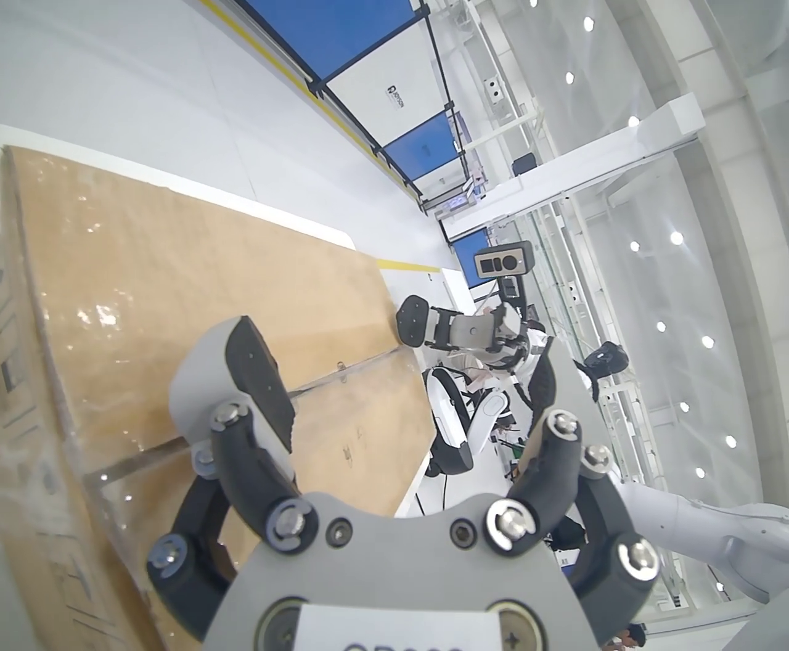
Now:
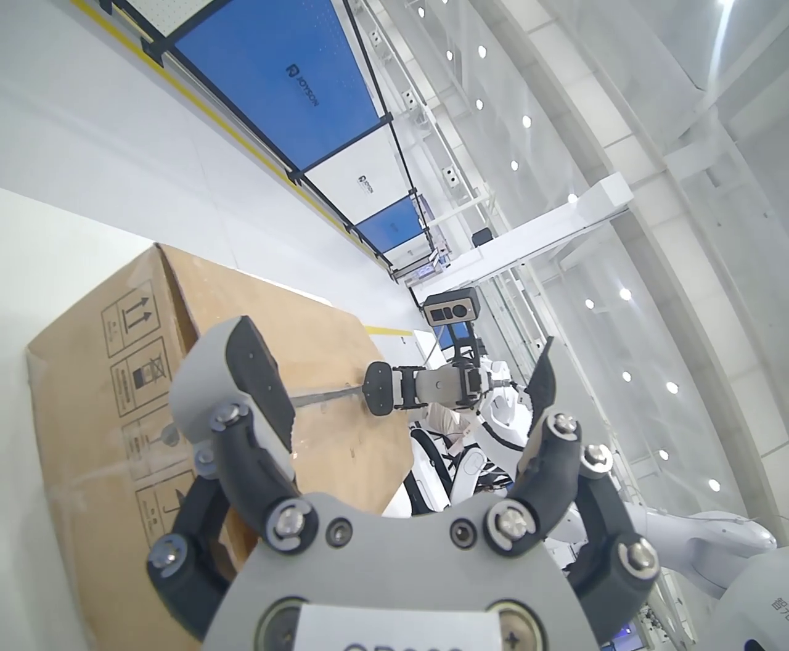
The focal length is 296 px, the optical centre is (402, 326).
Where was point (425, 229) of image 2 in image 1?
[461, 153]
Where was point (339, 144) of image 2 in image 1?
[365, 46]
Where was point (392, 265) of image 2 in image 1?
[422, 195]
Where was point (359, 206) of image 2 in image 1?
[388, 124]
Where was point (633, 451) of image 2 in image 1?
[653, 400]
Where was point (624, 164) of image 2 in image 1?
[698, 84]
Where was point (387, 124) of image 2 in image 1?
[423, 20]
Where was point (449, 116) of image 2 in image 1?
[496, 15]
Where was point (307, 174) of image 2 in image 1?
[329, 84]
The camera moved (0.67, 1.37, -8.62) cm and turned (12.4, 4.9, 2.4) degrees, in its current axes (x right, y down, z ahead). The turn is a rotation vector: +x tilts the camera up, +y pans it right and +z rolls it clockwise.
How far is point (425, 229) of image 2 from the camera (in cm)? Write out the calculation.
Same point in image 1: (461, 153)
Lens distortion: small
Corrected for the turn = (461, 153) rotated by (-12.4, -4.9, -2.4) degrees = (426, 230)
Parallax in x = 426 − 425 = 1 px, too small to triangulate
Depth by eye ≈ 526.0 cm
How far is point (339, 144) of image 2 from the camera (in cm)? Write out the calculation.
Same point in image 1: (365, 46)
Lens distortion: too large to triangulate
Depth by eye ≈ 275.5 cm
